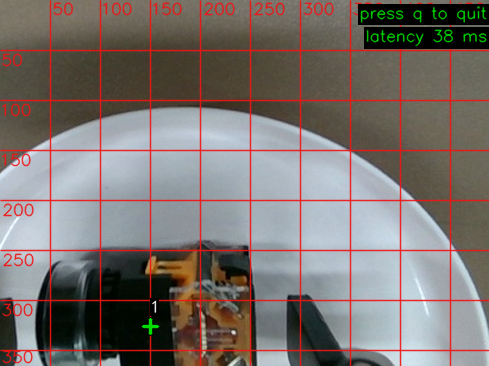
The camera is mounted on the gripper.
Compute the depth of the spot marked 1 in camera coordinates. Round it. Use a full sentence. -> The distance from the camera to the spot marked 1 comes out to 14cm.
